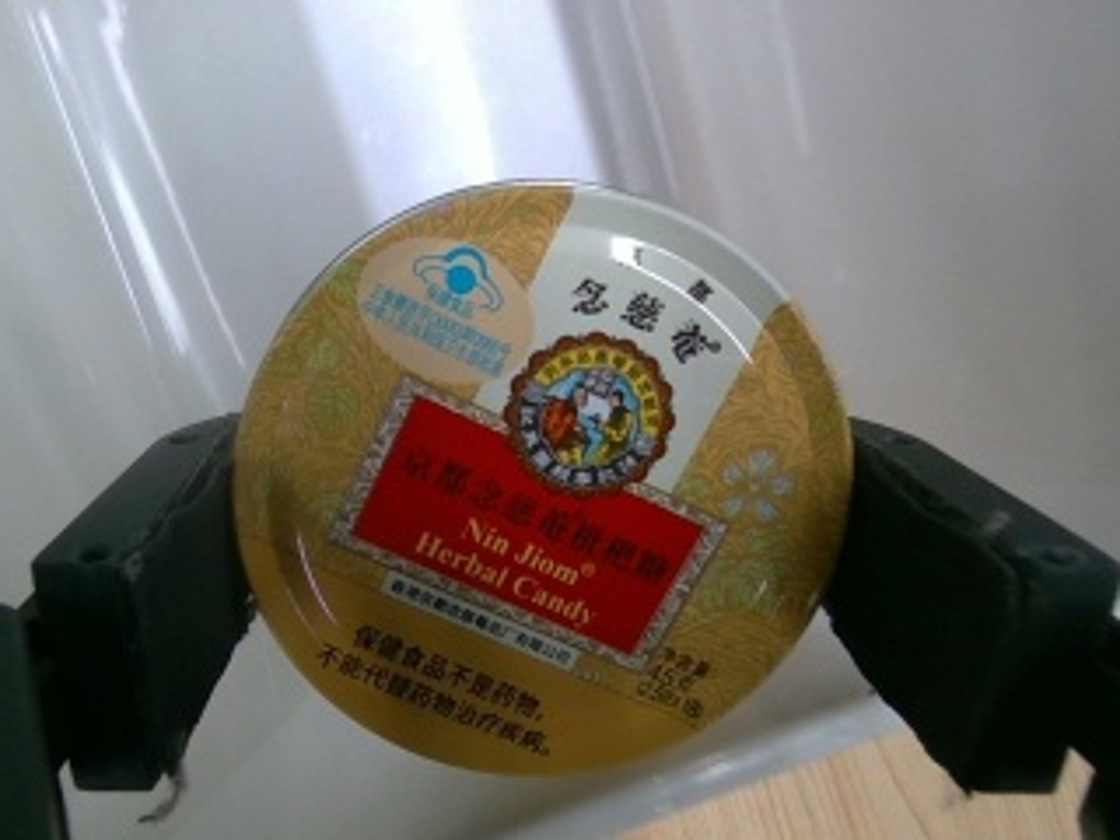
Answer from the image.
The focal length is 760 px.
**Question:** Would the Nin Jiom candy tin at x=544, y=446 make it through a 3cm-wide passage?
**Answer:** no

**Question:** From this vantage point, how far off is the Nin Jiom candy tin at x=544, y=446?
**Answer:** ~0.072m

